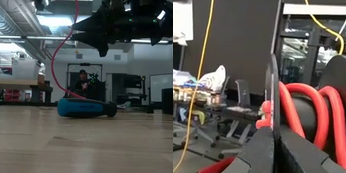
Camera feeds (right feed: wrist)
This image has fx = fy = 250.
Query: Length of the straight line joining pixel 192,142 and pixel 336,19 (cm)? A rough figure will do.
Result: about 265 centimeters
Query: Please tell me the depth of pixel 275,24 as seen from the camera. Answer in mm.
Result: about 3558 millimeters
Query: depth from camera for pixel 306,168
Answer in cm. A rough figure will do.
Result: about 7 centimeters
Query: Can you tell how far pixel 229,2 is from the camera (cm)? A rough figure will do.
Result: about 374 centimeters
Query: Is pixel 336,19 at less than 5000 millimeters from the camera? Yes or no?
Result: yes
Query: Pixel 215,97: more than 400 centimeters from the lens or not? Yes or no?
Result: no
